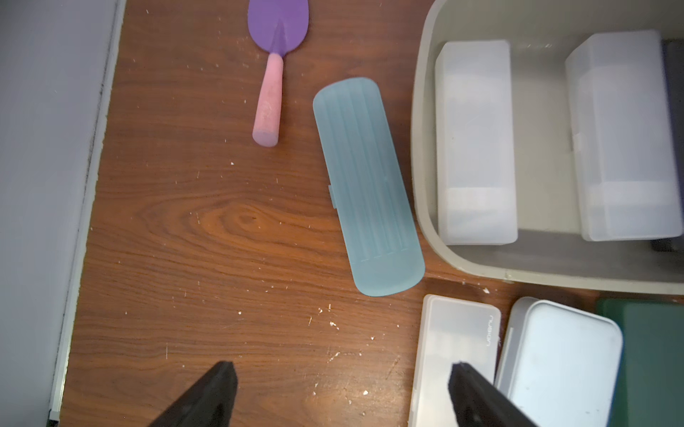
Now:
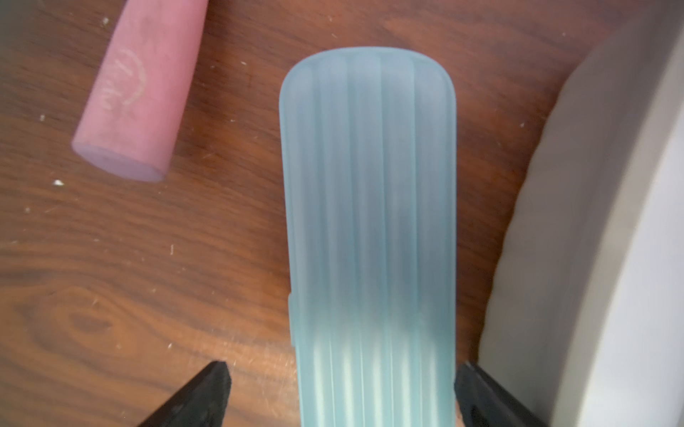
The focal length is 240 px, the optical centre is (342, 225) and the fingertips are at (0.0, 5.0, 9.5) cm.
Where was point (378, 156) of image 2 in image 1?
[355, 123]
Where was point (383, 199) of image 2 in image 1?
[360, 139]
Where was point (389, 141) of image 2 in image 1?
[358, 116]
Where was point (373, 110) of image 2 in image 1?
[347, 102]
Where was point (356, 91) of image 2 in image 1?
[339, 97]
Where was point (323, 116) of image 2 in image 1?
[329, 109]
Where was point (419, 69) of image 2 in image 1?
[361, 82]
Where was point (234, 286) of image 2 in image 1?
[305, 191]
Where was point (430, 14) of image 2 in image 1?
[365, 63]
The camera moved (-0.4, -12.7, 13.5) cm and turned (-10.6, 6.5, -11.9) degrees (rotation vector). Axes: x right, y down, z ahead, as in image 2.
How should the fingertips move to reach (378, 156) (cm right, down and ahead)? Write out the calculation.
Match in image 1: (355, 123)
Lens distortion: small, but non-square pixels can throw off triangulation
Depth ~ 10.7 cm
Right of the camera ~ 1.6 cm
Down from the camera ~ -2.9 cm
From the fingertips = (right, down, depth) - fingertips = (1.6, -2.9, 10.7) - (0.0, 5.0, 9.5) = (1.6, -7.9, 1.2) cm
Is that point where the fingertips would close? no
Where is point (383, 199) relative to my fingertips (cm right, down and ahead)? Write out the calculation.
Match in image 1: (360, 139)
Lens distortion: small, but non-square pixels can throw off triangulation
Depth ~ 10.9 cm
Right of the camera = (x - centre x) * depth / focal length = (383 - 342) * 10.9 / 240 = 1.9 cm
Down from the camera = (y - centre y) * depth / focal length = (199 - 225) * 10.9 / 240 = -1.2 cm
From the fingertips = (right, down, depth) - fingertips = (1.9, -1.2, 10.9) - (0.0, 5.0, 9.5) = (1.9, -6.2, 1.4) cm
Is that point where the fingertips would close? no
